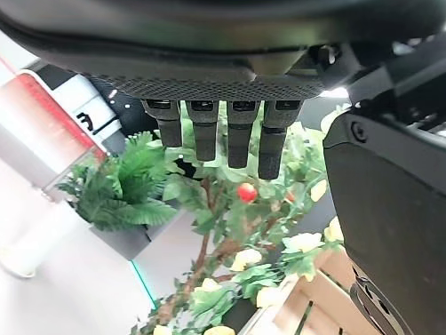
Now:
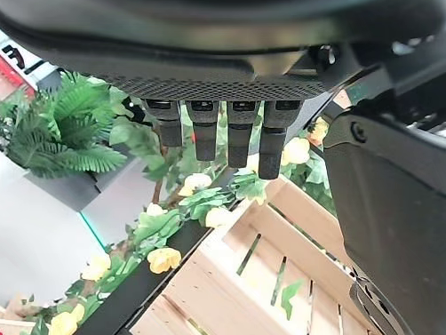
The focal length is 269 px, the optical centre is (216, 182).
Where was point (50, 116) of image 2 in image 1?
[115, 177]
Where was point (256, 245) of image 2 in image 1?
[308, 314]
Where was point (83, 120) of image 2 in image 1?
[142, 178]
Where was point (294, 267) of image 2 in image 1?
out of view
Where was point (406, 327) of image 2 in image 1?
on the gripper
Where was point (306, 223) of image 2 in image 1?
hidden
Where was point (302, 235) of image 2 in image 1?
hidden
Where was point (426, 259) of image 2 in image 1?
on the gripper
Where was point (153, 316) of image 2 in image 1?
out of view
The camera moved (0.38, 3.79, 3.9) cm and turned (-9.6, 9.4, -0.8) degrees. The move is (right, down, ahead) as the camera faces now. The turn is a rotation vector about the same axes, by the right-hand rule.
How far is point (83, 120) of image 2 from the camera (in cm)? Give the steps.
Same point in image 1: (142, 178)
Lens distortion: small
With the camera's turn undone = (142, 178) rotated by (9.6, -9.4, 0.8) degrees = (90, 129)
Shift in y = 129 - 120 = 9 px, too small to triangulate
Depth: about 125.5 cm
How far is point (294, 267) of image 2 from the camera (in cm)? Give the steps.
Same point in image 1: out of view, so can't triangulate
Depth: about 55.3 cm
